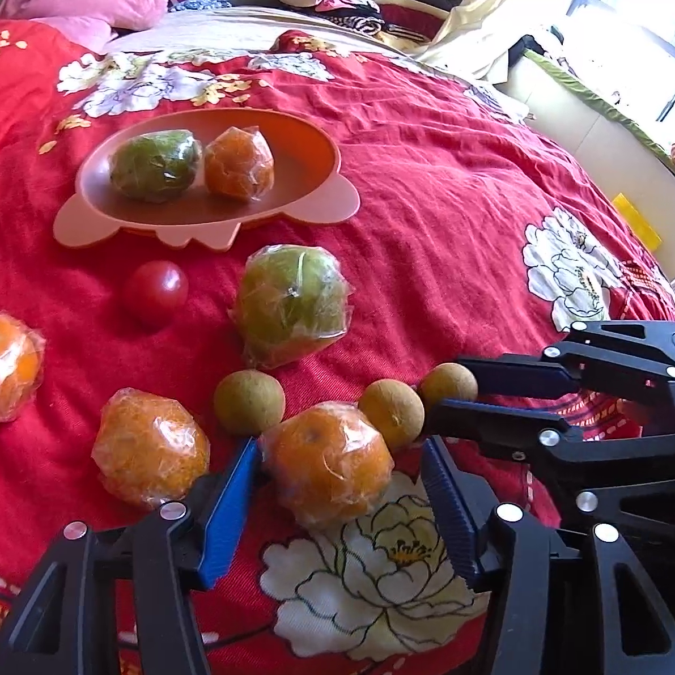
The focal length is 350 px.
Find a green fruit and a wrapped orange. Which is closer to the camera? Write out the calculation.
Green fruit: at (155, 166), depth ≈ 14.3 cm
Wrapped orange: at (331, 461), depth ≈ 9.9 cm
Compare the depths: 9.9 < 14.3
Closer: wrapped orange
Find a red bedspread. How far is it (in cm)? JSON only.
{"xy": [453, 224], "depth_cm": 19.1}
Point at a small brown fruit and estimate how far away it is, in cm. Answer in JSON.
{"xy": [448, 384], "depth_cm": 13.7}
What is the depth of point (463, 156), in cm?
28.3
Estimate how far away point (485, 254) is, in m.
0.192
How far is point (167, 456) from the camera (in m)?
0.091
